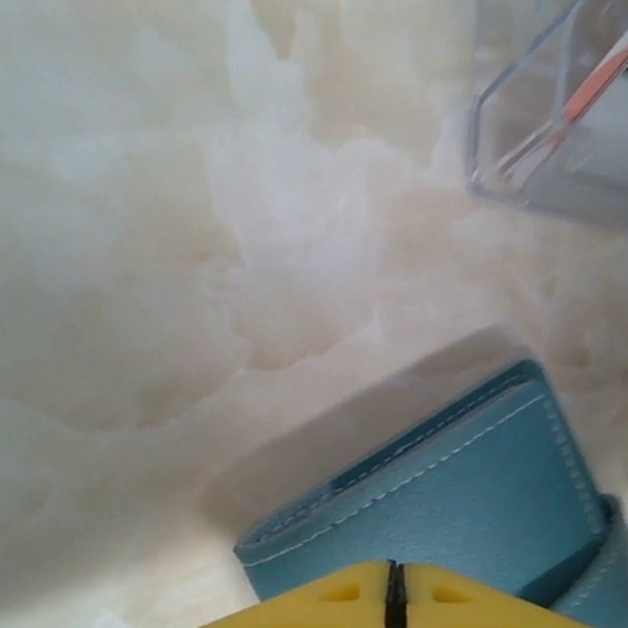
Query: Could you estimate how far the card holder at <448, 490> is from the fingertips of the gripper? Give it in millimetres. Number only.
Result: 30
